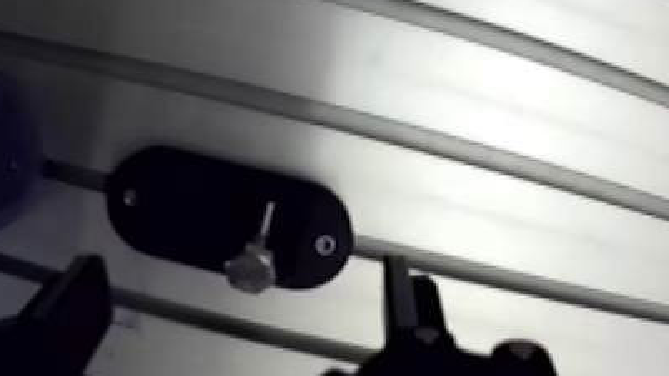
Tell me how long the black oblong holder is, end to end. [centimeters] ~10.5 centimeters
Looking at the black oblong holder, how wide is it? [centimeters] ~4.4 centimeters
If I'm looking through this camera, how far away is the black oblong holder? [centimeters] ~25.0 centimeters
